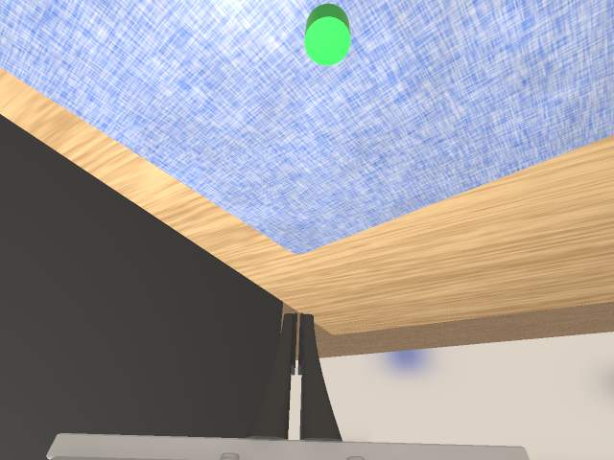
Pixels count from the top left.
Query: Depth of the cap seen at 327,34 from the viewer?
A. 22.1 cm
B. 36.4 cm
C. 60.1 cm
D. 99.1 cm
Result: A
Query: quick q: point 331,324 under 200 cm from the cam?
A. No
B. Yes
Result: B
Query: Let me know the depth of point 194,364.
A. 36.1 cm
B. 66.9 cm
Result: B
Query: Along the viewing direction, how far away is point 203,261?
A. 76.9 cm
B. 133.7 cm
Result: A
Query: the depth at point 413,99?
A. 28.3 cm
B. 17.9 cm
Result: A
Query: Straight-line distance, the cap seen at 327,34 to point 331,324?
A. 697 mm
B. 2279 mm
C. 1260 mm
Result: A
